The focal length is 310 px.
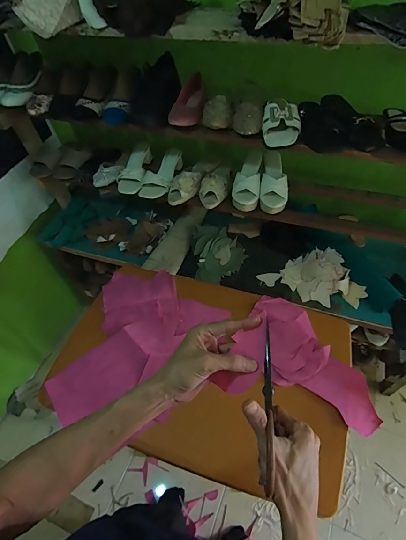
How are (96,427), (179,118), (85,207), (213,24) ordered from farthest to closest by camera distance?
(85,207)
(179,118)
(213,24)
(96,427)

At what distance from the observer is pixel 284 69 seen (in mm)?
941

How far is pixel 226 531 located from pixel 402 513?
2.187 ft

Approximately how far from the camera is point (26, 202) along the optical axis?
51.56 inches

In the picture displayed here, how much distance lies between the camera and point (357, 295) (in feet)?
3.338

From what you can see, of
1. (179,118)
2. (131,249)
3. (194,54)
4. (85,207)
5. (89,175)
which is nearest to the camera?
(179,118)

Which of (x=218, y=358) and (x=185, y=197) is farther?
(x=185, y=197)

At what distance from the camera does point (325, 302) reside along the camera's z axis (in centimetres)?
103.8

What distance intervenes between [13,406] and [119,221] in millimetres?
1073

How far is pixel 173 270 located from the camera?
44.63 inches

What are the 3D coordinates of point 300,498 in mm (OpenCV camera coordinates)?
(106, 250, 341)

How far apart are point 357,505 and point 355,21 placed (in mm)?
1547

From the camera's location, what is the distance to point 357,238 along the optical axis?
1.196 m

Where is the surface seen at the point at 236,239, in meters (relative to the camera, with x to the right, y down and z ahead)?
(0.129, -0.117, 1.188)

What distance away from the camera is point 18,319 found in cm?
138.8

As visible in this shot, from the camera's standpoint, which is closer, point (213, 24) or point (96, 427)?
point (96, 427)

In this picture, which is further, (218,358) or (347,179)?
(347,179)

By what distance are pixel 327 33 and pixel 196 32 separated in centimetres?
27.8

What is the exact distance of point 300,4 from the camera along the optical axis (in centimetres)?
54.1

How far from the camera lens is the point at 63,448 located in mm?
383

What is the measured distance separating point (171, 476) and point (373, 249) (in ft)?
4.013

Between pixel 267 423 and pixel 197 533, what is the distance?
1185mm

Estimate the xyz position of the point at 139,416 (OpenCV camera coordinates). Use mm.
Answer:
(-82, 189, 401)
